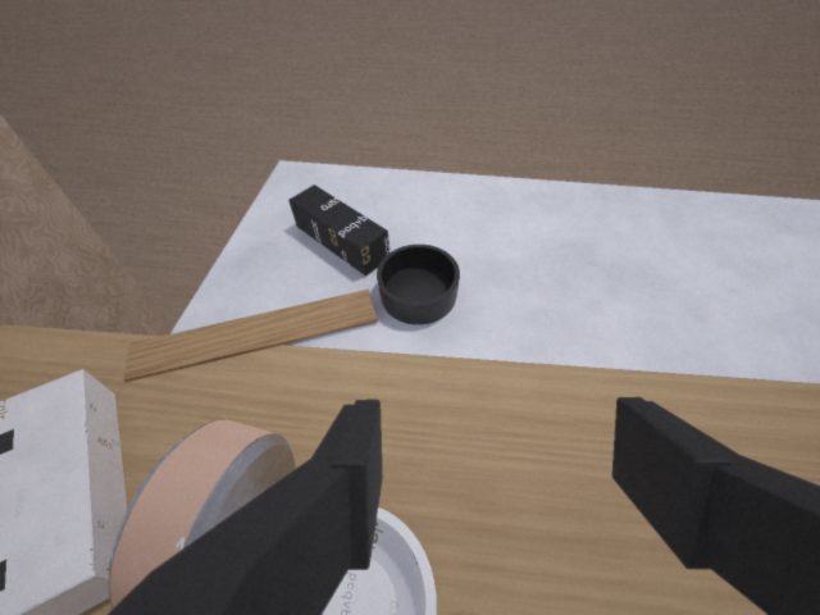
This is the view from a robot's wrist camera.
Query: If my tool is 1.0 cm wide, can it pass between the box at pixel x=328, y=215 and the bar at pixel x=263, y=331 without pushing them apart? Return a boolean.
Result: True
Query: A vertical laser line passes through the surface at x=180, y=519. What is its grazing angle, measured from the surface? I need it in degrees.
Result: 83°.
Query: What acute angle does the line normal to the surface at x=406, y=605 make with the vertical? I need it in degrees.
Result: 46°.
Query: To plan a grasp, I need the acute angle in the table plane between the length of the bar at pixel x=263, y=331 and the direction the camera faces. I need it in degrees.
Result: 77°.
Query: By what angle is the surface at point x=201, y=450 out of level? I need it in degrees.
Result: 26°.
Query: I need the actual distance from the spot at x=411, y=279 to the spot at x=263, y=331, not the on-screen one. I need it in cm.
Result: 11.7 cm.
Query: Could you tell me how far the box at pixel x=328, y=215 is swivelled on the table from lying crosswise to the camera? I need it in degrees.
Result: 43°.
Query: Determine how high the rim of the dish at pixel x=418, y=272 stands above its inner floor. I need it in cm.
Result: 2.0 cm.
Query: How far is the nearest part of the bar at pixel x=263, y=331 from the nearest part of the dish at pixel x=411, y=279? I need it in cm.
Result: 0.7 cm.
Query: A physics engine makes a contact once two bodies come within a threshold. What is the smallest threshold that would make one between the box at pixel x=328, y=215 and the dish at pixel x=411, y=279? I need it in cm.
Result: 1.3 cm.
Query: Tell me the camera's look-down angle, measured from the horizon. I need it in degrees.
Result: 52°.
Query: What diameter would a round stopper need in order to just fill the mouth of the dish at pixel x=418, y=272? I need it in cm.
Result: 5.4 cm.
